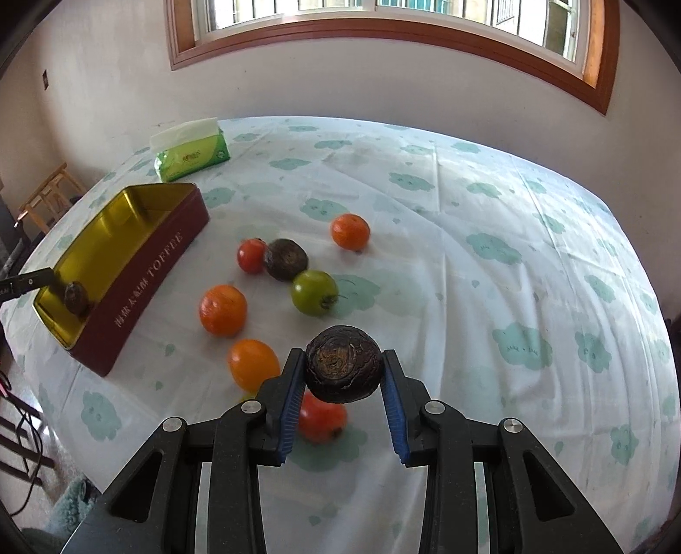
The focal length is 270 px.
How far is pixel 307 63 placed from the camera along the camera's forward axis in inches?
24.71

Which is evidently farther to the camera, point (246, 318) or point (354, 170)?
point (354, 170)

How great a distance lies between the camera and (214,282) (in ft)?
0.784

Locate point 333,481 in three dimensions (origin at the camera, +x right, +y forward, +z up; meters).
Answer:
(-0.004, 0.134, -0.129)

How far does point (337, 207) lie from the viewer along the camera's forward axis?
31.1 centimetres

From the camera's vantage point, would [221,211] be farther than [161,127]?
No

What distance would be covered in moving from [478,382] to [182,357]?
0.786 feet

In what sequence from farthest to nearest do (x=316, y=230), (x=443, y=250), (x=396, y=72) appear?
(x=396, y=72)
(x=316, y=230)
(x=443, y=250)

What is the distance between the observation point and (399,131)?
49.9cm

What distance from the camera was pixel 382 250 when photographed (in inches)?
10.43

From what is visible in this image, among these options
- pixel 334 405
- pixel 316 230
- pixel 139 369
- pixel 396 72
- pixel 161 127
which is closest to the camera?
pixel 334 405

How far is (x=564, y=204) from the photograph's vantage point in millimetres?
359

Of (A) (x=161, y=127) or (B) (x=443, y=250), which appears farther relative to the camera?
(A) (x=161, y=127)

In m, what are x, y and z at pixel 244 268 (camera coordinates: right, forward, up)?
(-0.088, 0.235, 0.008)

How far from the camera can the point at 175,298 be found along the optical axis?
227 mm

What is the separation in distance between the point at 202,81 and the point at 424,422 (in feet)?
3.837

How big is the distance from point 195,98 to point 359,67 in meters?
0.667

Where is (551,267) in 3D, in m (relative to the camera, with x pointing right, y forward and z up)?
(0.260, 0.254, 0.015)

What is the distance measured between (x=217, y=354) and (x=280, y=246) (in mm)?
106

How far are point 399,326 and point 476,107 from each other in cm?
73.5

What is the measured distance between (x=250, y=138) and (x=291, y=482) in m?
0.568

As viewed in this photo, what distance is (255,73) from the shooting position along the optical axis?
0.677m

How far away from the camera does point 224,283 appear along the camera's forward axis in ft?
0.781
